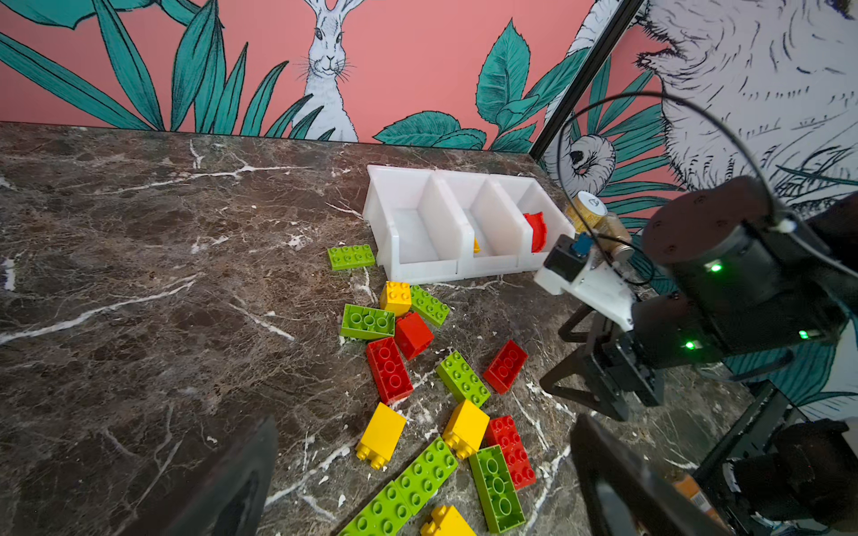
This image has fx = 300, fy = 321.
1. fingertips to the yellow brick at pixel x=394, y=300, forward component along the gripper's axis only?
25.7 centimetres
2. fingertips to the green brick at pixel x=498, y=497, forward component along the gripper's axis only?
10.6 centimetres
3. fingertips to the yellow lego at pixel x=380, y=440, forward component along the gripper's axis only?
12.2 centimetres
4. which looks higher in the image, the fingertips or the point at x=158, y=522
The fingertips
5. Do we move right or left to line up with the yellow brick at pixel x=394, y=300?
Left
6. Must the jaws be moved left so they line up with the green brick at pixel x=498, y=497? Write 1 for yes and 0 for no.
0
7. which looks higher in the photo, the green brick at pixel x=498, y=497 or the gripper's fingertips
The gripper's fingertips
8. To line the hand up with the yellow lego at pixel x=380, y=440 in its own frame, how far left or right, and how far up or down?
Left: 3.6 centimetres, down: 18.4 centimetres
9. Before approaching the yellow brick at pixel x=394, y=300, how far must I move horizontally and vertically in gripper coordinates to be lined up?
Left: 2.9 centimetres, down: 12.7 centimetres
